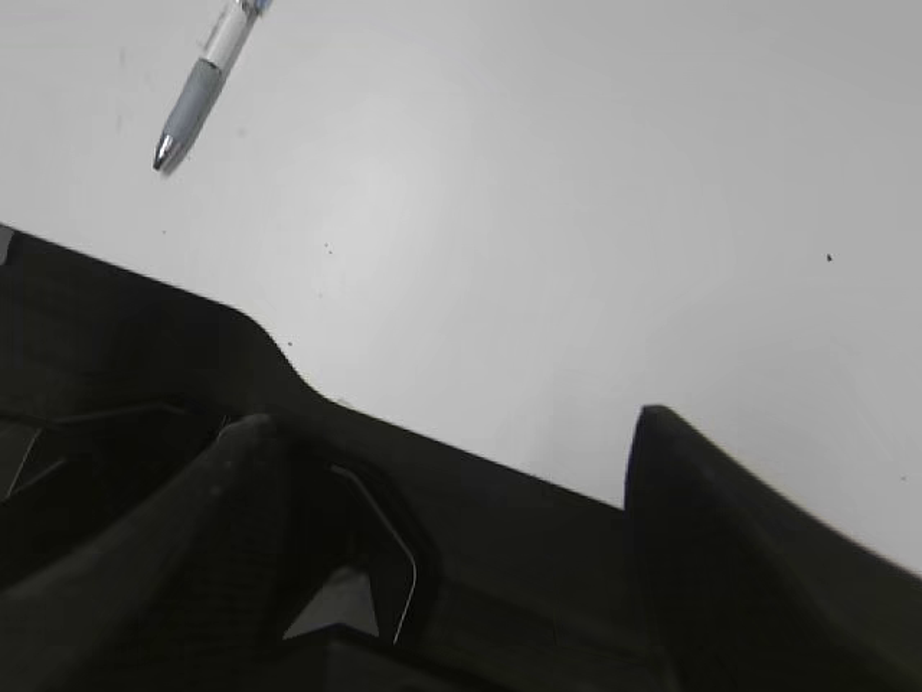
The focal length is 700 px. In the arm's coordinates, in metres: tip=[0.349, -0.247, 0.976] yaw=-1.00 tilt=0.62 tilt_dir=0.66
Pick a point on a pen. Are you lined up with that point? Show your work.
Pen: pixel (232, 29)
Going straight down, the gripper lands at: (477, 461)
Error right in the image ≈ -0.110 m
Error up in the image ≈ 0.199 m
Image right, in the arm's axes = (cos(yaw), sin(yaw)) = (cos(-1.00), sin(-1.00)) = (0.540, -0.841)
Image up, in the arm's axes = (-sin(yaw), cos(yaw)) = (0.841, 0.540)
Move = error right × image right + error up × image up = -0.110 × (0.540, -0.841) + 0.199 × (0.841, 0.540) = (0.108, 0.200) m
Target = tip + move = (0.349, -0.247) + (0.108, 0.200) = (0.457, -0.047) m
Distance to move = √(0.108² + 0.200²) = 0.227 m
Lined up (within 0.02 m)? 0.227 ≥ 0.02, so no
